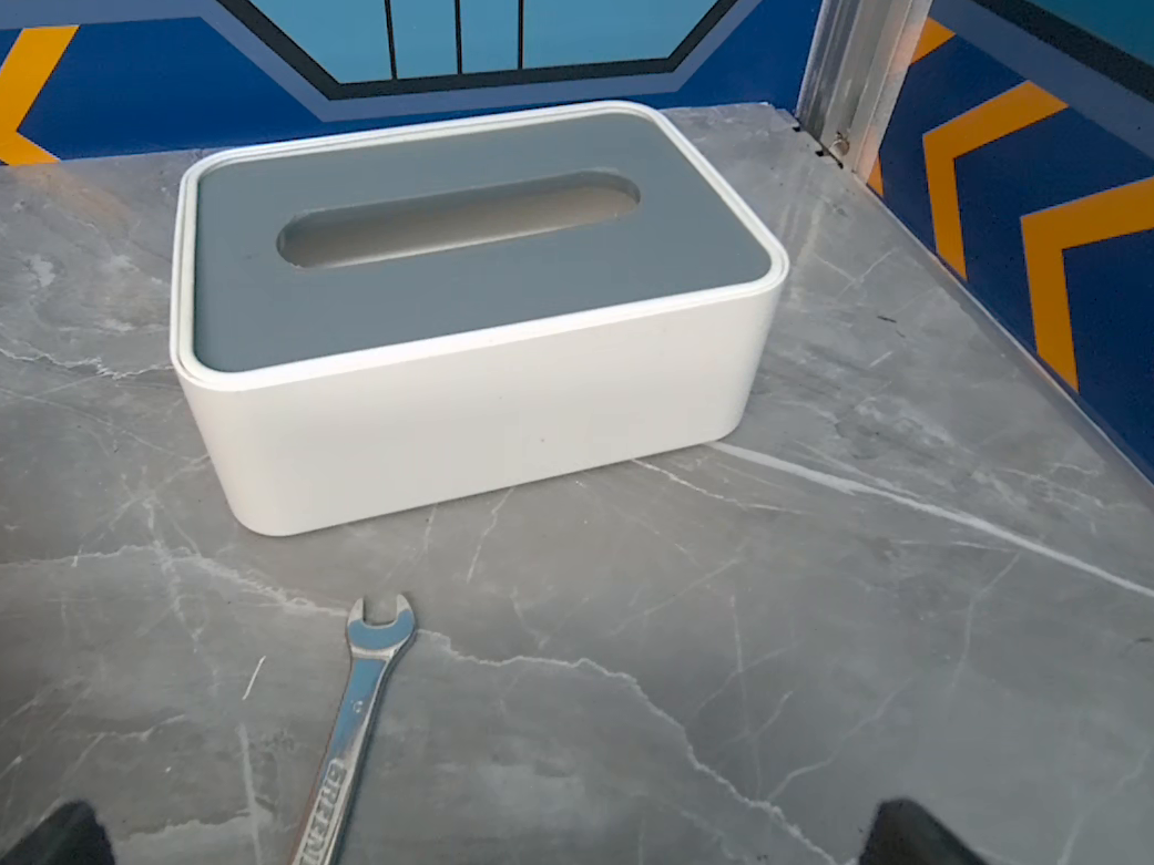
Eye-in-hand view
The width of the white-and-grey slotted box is 7.0 in.
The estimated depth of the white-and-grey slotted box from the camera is 8.2 in.
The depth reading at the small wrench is 7.9 in.
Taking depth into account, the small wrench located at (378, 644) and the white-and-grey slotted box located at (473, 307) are 3.5 in apart.
